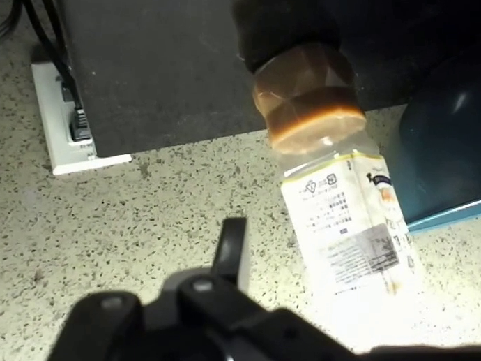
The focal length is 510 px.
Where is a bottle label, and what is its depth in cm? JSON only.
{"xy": [355, 241], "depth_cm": 29.2}
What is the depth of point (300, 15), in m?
0.296
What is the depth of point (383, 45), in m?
0.371
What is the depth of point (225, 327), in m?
0.098
